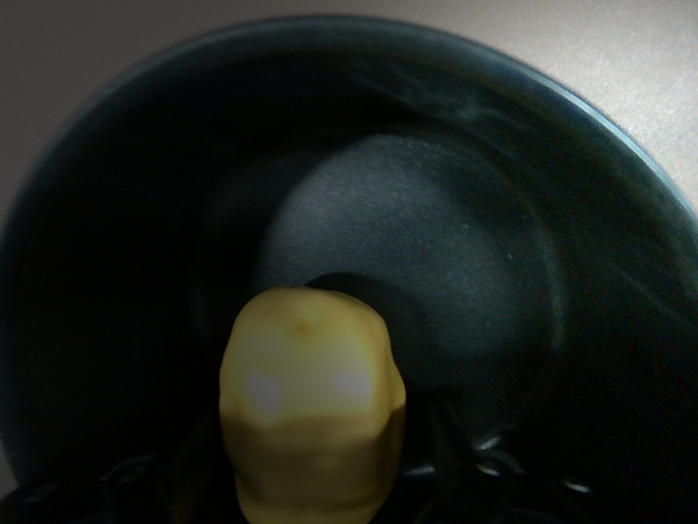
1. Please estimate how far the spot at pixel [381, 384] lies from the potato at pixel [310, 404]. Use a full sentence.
The vector from the spot at pixel [381, 384] to the potato at pixel [310, 404] has a length of 2.2 centimetres.
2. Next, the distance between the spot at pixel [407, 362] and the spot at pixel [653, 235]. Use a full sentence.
Between the spot at pixel [407, 362] and the spot at pixel [653, 235], the distance is 10.9 centimetres.
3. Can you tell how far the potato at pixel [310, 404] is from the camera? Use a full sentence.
In this image, the depth of the potato at pixel [310, 404] is roughly 12.4 centimetres.
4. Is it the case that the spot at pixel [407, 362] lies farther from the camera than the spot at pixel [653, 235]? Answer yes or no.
yes
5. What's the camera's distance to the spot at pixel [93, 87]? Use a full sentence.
The spot at pixel [93, 87] lies at roughly 17.9 centimetres from the camera.
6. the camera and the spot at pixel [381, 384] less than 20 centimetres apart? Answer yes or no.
yes
